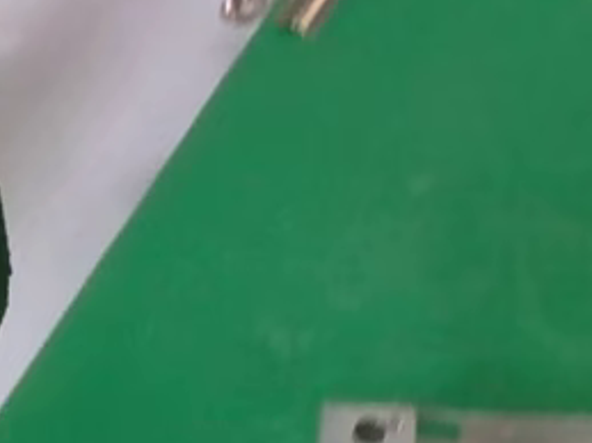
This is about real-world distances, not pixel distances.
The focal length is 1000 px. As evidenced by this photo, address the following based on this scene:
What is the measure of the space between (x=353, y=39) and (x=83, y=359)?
17.0 cm

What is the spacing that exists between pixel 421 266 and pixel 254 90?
0.340 feet

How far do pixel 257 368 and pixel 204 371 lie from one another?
16 mm

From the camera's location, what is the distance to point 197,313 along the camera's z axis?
32.1 centimetres

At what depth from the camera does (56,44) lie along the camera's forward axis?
1.986ft

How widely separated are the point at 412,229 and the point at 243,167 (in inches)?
2.59

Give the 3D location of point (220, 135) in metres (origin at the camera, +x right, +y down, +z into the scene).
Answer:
(-0.028, -0.032, 0.369)

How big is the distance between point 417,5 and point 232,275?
0.151 m

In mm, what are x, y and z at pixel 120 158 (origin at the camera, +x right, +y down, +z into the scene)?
(-97, -35, 544)

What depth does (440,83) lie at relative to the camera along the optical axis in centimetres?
37.9

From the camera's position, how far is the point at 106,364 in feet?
1.020

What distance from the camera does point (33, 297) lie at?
1.618 ft

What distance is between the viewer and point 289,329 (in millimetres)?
315

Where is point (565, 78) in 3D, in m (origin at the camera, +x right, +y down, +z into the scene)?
(0.100, -0.054, 0.374)

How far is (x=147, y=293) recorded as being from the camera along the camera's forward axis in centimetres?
32.7

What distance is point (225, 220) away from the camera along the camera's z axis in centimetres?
34.4

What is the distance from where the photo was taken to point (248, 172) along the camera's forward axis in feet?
1.169

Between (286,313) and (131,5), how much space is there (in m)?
0.363
